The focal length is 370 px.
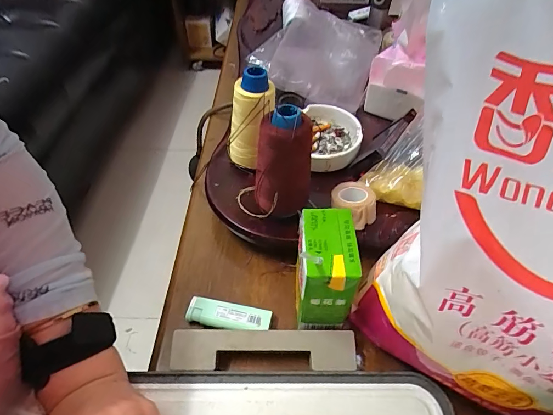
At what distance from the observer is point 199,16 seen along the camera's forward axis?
4.732 feet

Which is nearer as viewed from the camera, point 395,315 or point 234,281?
point 395,315

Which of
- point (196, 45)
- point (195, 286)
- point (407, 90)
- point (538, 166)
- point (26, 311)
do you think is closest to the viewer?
point (538, 166)

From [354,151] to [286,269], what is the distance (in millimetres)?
163

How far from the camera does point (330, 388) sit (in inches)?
11.78

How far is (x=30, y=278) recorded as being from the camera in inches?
10.29

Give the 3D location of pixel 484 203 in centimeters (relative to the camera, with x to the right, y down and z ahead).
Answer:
(10.3, -0.2, 18.1)

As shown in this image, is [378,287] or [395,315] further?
[378,287]

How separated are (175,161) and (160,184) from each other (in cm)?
11.3

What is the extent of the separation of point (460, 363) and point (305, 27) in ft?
1.62

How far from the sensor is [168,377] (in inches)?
11.90

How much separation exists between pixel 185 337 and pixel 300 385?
104 millimetres

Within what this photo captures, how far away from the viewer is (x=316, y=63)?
518 mm

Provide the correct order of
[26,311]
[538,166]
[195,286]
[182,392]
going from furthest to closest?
[195,286], [182,392], [26,311], [538,166]

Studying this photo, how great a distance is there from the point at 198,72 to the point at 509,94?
150.2cm

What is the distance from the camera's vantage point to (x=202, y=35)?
4.852 feet

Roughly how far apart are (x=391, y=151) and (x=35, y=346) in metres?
0.36

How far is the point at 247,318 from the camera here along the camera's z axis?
34.1 centimetres

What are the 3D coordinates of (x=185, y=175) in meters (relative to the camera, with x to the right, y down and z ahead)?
(-0.329, -0.116, 1.331)

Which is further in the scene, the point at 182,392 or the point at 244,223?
the point at 244,223

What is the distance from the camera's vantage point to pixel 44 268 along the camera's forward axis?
26.9 centimetres

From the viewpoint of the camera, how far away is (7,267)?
262 mm

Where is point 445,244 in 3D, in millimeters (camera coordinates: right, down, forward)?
(89, 19, 193)
